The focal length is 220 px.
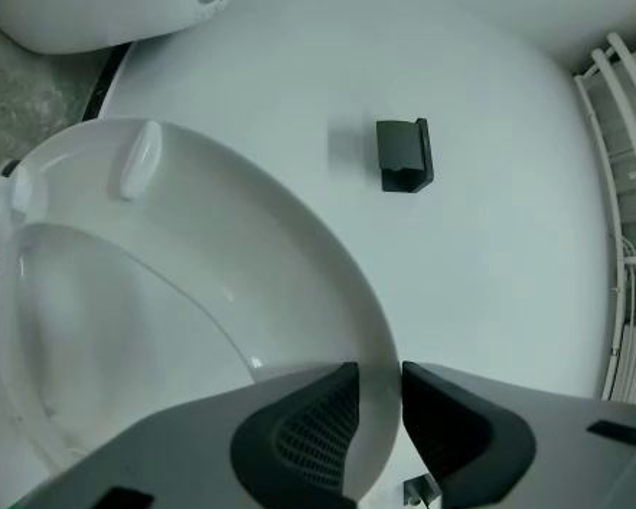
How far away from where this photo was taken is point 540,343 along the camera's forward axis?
510 millimetres

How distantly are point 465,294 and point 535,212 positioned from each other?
1.554 feet

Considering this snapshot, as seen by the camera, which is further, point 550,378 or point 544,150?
point 544,150

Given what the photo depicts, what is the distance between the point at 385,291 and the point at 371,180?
0.284 meters

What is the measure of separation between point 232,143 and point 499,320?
920 mm

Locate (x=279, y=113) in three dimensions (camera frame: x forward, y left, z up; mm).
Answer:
(527, 117, 367)

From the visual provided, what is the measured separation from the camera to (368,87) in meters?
0.540

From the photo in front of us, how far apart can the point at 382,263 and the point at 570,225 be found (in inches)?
37.07

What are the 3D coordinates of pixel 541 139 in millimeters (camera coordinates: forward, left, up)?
(565, -944, 530)

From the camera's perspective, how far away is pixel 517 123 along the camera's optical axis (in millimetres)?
560

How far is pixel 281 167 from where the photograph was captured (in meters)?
0.520

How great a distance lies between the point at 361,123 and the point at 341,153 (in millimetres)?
114

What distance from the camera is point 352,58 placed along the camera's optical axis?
544mm

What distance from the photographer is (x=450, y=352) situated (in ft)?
1.644

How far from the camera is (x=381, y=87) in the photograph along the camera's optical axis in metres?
0.541

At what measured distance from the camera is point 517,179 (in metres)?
0.545

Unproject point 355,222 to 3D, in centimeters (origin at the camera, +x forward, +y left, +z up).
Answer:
(51.7, -8.8, 7.7)

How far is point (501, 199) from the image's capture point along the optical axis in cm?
53.6

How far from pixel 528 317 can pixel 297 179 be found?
870 millimetres
